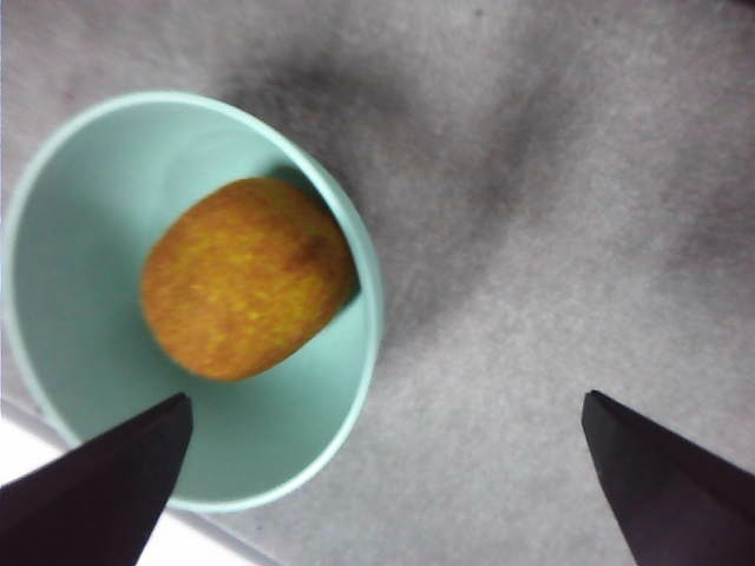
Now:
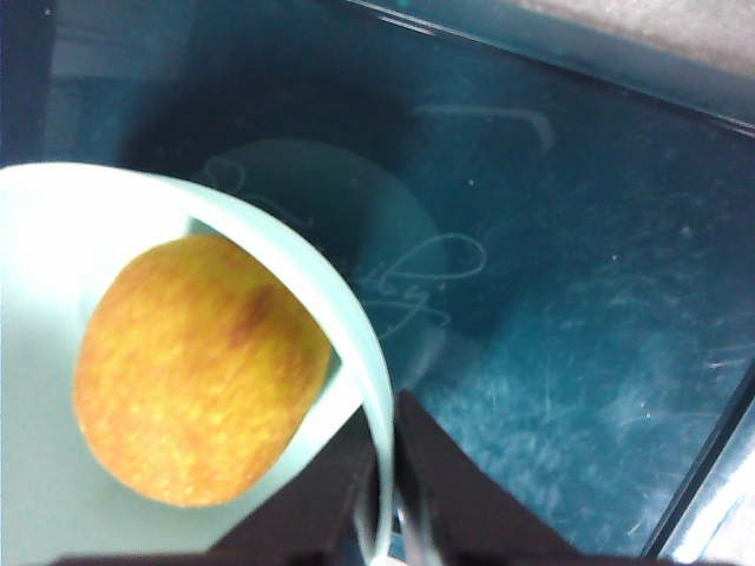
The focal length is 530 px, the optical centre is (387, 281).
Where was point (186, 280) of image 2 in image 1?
moved
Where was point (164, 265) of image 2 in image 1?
moved
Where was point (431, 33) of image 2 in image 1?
out of view
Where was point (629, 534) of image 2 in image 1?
out of view
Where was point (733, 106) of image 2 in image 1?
out of view
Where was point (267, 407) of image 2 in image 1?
moved
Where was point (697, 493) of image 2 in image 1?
out of view
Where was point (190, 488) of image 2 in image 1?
moved
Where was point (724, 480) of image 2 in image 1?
out of view
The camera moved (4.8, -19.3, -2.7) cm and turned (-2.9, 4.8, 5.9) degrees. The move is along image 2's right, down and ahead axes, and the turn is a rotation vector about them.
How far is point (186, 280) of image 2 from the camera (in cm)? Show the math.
In image 1: it moved, so can't triangulate
Depth by eye ≈ 11.7 cm
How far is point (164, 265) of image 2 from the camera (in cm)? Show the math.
In image 1: it moved, so can't triangulate
Depth by eye ≈ 11.9 cm
